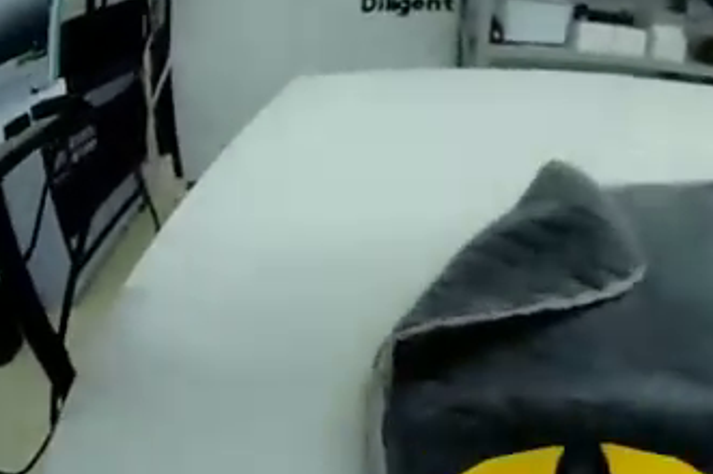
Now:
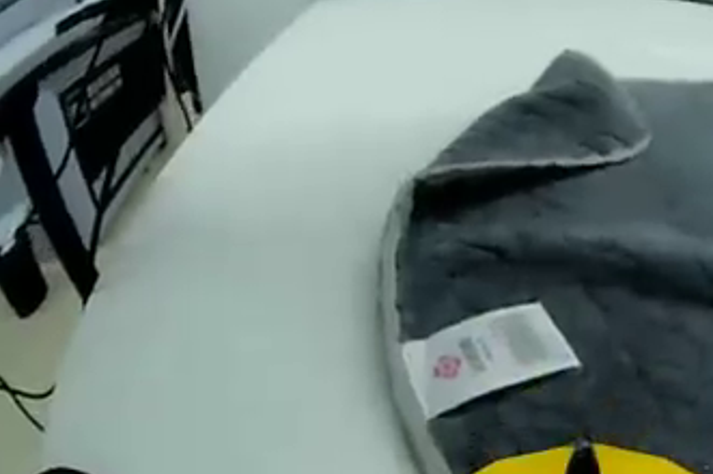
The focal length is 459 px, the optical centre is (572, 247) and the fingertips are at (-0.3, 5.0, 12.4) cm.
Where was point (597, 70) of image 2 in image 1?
[586, 185]
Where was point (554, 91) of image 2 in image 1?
[543, 217]
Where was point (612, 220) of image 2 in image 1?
[612, 371]
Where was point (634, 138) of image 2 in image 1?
[629, 268]
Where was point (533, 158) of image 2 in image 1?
[521, 304]
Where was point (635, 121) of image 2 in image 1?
[629, 248]
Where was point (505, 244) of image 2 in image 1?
[498, 410]
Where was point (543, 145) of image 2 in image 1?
[534, 282]
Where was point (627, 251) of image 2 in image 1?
[630, 410]
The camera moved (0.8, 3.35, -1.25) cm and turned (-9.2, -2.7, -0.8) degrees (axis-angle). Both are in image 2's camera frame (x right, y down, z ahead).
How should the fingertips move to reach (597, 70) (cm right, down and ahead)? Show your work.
In image 1: (586, 185)
Lens distortion: too large to triangulate
Estimated depth ≈ 29.0 cm
Right of the camera ≈ 1.7 cm
Down from the camera ≈ -11.9 cm
From the fingertips = (right, down, depth) − fingertips = (1.7, -11.9, 29.0) − (-0.3, 5.0, 12.4) = (2.0, -16.9, 16.6) cm
Would the fingertips close on that exact spot? no
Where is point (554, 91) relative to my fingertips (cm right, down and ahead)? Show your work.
In image 1: (543, 217)
Lens distortion: too large to triangulate
Estimated depth ≈ 26.7 cm
Right of the camera ≈ -1.1 cm
Down from the camera ≈ -9.5 cm
From the fingertips = (right, down, depth) − fingertips = (-1.1, -9.5, 26.7) − (-0.3, 5.0, 12.4) = (-0.8, -14.5, 14.3) cm
Would the fingertips close on that exact spot? no
